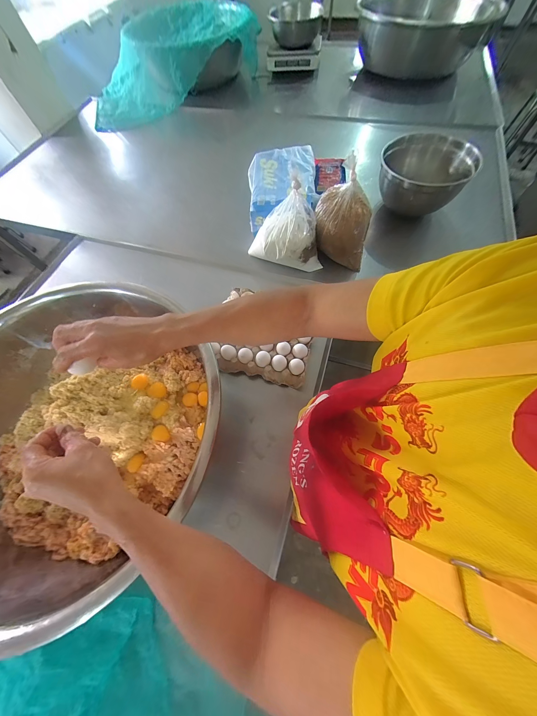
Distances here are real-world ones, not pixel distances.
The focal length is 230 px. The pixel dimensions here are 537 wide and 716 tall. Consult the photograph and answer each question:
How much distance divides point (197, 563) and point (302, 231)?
2.598 feet

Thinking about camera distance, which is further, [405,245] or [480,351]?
[405,245]

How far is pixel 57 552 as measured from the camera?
0.486 m

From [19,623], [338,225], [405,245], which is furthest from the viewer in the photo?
[405,245]

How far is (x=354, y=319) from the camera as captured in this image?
11.71 inches

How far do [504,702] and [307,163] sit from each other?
1.202 meters

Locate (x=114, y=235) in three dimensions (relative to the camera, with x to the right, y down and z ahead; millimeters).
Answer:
(-642, -513, 968)

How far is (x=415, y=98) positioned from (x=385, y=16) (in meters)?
0.418

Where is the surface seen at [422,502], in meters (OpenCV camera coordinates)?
(0.114, 0.107, 0.172)

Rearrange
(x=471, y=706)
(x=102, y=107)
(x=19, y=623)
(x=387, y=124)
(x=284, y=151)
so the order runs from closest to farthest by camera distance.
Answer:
(x=471, y=706), (x=19, y=623), (x=284, y=151), (x=387, y=124), (x=102, y=107)

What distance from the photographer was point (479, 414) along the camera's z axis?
0.156 meters

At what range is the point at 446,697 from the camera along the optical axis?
125 millimetres

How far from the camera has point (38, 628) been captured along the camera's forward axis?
1.091 ft

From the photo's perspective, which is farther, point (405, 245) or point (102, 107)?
point (102, 107)

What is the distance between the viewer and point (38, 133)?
125.9cm

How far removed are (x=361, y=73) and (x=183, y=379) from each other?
8.835 ft

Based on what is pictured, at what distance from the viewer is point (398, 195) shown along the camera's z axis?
0.827 m

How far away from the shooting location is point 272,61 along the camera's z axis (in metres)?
1.359

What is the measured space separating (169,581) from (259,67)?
7.479 ft

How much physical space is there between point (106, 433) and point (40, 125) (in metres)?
1.814

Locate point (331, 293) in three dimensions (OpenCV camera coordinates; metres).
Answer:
(0.086, -0.088, 0.316)

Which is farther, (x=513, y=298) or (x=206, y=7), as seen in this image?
(x=206, y=7)

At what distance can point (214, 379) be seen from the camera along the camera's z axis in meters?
0.470
